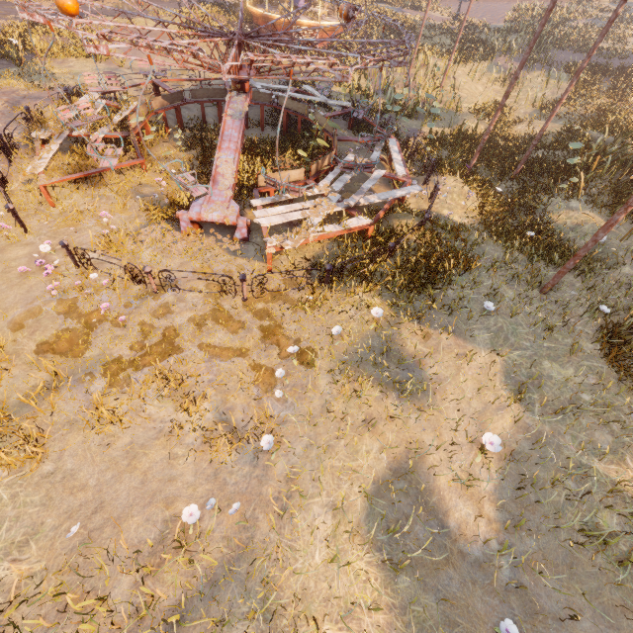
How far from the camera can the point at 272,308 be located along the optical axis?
742 centimetres

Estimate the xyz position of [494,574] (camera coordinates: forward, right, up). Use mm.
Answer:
(4633, 2599, -3771)

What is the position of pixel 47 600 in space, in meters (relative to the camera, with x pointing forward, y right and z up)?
(3.87, -3.28, -3.48)

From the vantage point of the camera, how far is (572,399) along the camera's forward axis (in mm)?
6191

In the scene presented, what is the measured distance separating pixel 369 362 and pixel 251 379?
2.42 m

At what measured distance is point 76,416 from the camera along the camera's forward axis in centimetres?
537

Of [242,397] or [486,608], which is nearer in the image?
[486,608]

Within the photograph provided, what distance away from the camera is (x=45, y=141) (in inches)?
392

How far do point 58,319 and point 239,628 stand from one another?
20.6ft

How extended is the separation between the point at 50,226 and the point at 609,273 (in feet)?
49.1

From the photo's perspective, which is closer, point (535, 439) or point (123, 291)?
point (535, 439)

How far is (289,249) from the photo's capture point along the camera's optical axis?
28.3 ft

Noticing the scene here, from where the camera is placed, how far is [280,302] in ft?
24.8

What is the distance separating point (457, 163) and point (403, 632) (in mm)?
14597

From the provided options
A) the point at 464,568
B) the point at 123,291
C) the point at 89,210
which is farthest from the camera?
the point at 89,210

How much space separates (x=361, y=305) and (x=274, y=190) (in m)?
5.26

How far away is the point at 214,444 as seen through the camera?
553 cm

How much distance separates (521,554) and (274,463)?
403 cm

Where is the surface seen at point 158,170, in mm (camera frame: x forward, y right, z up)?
(10180, -5074, 4692)

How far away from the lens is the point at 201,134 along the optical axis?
12.1m

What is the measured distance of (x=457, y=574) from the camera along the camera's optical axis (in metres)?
4.62

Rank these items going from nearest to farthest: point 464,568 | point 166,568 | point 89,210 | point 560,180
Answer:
point 166,568, point 464,568, point 89,210, point 560,180
